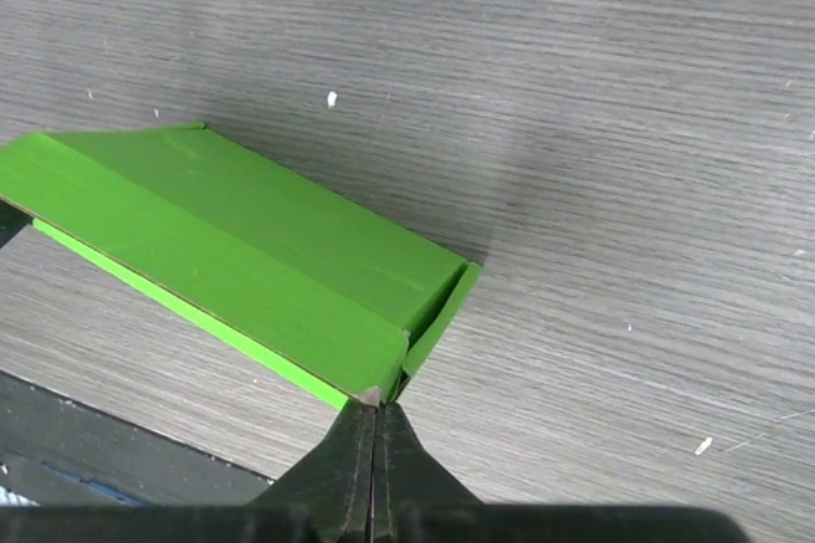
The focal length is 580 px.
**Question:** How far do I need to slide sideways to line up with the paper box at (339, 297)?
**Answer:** left: 9 millimetres

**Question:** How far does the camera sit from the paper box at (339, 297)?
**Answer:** ~151 millimetres

